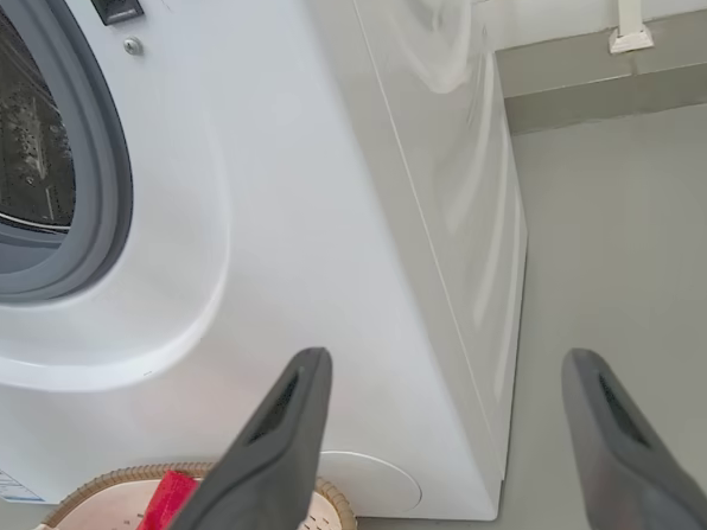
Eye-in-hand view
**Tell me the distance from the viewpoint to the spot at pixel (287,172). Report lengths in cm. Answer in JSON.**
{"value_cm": 30.4}

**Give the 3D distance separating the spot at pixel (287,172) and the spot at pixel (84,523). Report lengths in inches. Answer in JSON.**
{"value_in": 15.9}

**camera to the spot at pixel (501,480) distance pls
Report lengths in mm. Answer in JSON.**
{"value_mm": 507}

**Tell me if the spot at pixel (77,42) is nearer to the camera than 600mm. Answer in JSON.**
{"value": true}

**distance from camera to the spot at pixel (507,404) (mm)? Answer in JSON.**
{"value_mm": 562}

